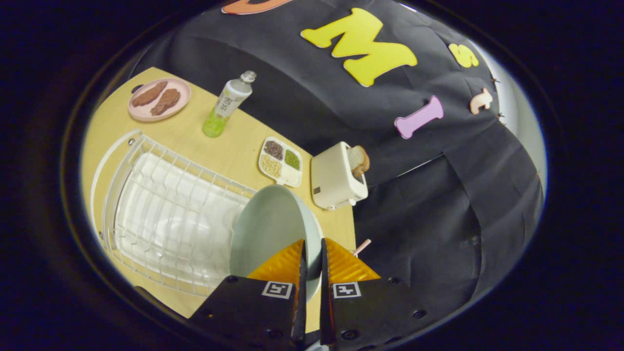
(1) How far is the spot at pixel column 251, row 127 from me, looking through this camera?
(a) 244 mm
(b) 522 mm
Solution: (b)
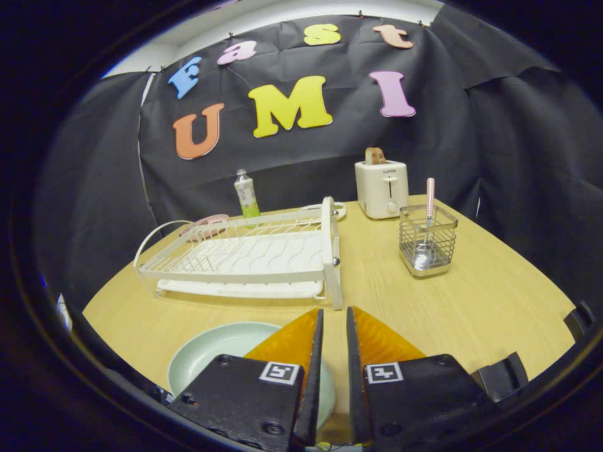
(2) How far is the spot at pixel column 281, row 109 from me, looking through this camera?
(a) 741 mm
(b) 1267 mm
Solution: (a)
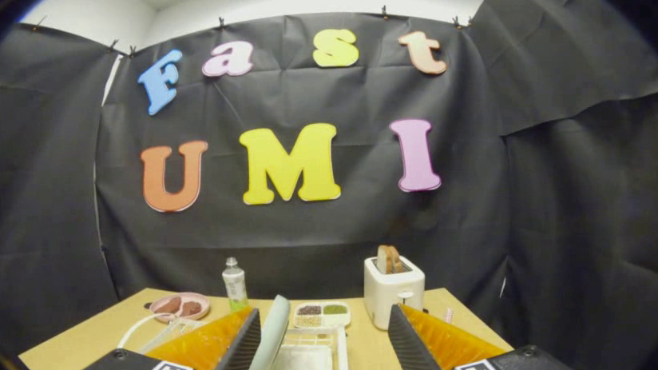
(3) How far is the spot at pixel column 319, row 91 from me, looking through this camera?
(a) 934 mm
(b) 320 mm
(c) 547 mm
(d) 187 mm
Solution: (a)
